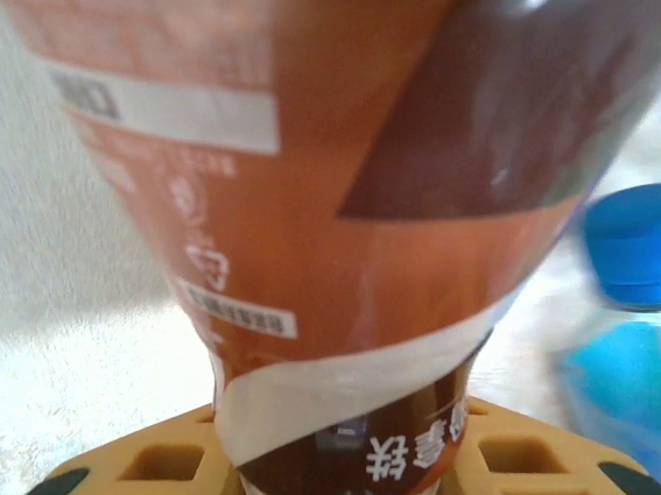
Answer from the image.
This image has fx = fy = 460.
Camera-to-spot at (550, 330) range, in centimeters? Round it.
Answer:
15
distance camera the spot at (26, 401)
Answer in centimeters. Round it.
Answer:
12
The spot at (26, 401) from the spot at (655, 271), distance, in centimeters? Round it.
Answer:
16
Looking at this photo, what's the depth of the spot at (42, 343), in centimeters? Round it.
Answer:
12
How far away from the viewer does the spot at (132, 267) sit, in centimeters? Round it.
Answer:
12
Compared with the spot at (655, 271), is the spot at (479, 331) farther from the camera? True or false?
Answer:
False.
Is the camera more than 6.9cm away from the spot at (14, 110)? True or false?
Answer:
True.
